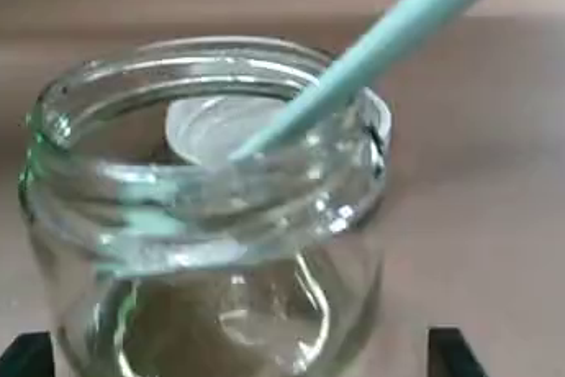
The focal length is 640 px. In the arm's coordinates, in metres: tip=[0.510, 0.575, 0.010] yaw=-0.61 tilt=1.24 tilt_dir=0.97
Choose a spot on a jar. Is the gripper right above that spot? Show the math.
Jar: at (212, 289)
Spot straight below the gripper: (247, 338)
Gap right in the picture ≈ -0.008 m
Gap up in the picture ≈ 0.003 m
Picture right, in the arm's axes = (cos(yaw), sin(yaw)) = (cos(-0.61), sin(-0.61)) = (0.820, -0.573)
Picture up, in the arm's axes = (-sin(yaw), cos(yaw)) = (0.573, 0.820)
Move = gap right * picture right + gap up * picture up = -0.008 * (0.820, -0.573) + 0.003 * (0.573, 0.820) = (-0.005, 0.007) m
Goal = tip + move = (0.510, 0.575) + (-0.005, 0.007) = (0.505, 0.582) m
Distance to move = sqrt((-0.005)^2 + 0.007^2) = 0.009 m
Lined up (within 0.02 m)? 0.009 < 0.02, so yes
